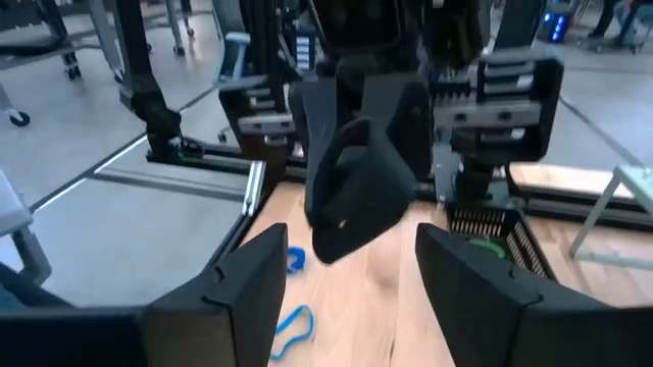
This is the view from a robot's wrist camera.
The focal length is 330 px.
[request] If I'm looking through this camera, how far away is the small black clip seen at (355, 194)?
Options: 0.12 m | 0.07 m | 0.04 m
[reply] 0.12 m
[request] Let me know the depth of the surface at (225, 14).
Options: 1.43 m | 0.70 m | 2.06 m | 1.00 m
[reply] 2.06 m
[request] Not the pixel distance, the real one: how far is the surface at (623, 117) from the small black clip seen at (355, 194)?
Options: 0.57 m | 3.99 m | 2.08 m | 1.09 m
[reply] 3.99 m
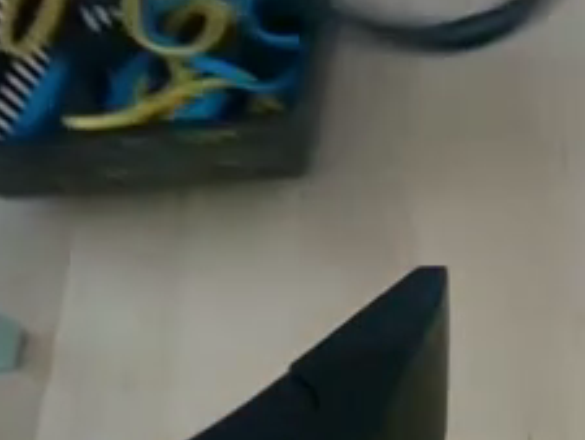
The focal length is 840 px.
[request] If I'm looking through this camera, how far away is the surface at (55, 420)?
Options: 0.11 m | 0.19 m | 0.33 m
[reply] 0.33 m
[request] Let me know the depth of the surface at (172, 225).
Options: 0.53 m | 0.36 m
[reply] 0.36 m
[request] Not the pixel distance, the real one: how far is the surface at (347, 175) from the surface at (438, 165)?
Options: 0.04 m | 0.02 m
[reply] 0.04 m
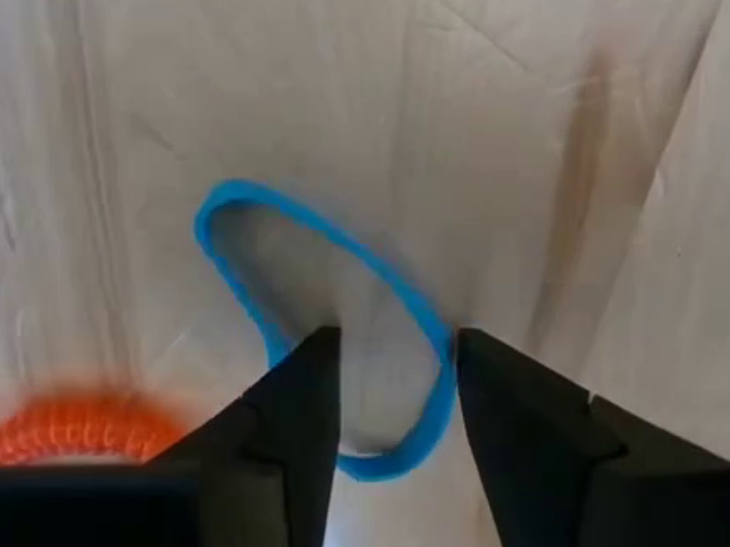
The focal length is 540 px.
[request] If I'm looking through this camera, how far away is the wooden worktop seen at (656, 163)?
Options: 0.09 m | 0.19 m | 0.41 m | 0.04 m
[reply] 0.09 m
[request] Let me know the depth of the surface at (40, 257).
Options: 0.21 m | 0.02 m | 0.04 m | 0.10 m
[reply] 0.10 m
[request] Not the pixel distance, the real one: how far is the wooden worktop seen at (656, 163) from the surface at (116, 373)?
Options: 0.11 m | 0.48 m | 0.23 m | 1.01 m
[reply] 0.11 m
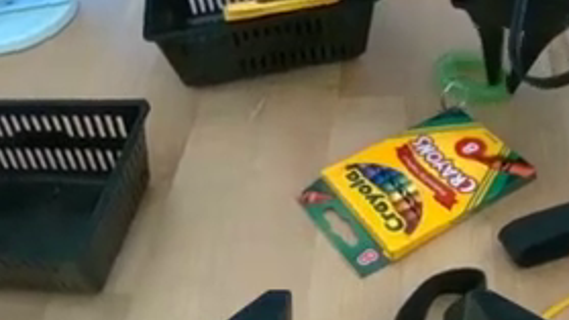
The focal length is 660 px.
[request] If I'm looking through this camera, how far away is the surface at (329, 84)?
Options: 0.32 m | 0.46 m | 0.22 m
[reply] 0.46 m
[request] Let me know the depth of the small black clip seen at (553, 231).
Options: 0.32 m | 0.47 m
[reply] 0.32 m
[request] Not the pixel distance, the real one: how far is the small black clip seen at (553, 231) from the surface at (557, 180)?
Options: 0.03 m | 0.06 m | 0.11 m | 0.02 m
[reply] 0.06 m
